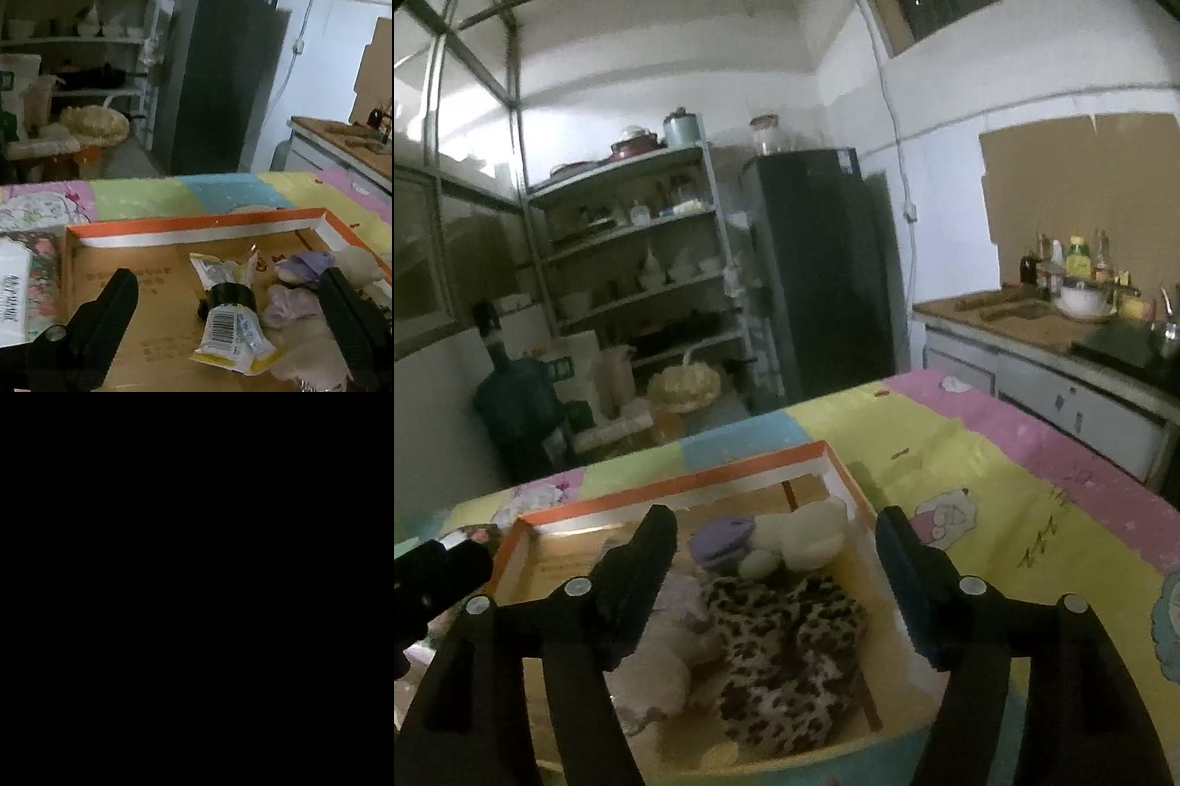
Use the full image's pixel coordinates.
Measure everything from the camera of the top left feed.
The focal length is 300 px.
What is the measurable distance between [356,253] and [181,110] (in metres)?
1.756

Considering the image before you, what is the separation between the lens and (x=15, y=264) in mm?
167

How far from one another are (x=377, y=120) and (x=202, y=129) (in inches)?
45.84

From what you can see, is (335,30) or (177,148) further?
(177,148)

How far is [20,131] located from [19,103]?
0.117 metres

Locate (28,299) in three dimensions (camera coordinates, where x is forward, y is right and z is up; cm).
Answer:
(15.0, -10.2, -6.1)

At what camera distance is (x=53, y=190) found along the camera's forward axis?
35.2 centimetres

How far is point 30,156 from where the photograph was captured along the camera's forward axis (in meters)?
0.832

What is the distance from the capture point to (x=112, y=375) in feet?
0.551

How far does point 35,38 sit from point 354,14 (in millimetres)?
1922

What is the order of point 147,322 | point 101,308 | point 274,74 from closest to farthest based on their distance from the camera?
point 101,308 → point 147,322 → point 274,74

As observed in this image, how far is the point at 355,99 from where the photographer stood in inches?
56.65

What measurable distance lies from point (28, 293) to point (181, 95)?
5.920 ft

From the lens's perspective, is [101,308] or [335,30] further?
[335,30]

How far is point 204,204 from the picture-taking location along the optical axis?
383 mm

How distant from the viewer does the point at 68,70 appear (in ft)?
5.441

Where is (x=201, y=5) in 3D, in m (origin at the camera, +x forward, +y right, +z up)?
(1.517, -0.001, 1.138)

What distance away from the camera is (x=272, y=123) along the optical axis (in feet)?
7.035

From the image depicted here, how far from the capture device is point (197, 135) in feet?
6.700

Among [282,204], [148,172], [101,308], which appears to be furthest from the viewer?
[148,172]

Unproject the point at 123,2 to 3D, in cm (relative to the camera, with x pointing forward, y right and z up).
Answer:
(169.9, -54.6, 132.9)

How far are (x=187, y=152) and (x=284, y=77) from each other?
0.894m

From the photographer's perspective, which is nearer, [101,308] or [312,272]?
[101,308]
